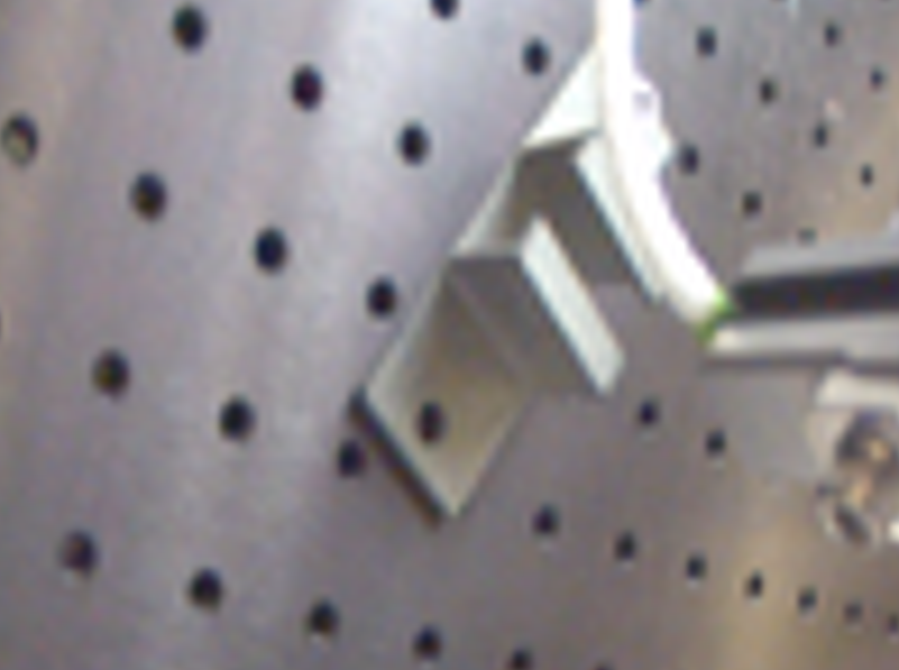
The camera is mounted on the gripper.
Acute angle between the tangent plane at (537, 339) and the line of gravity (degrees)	3 degrees
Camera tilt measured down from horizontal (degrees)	59 degrees
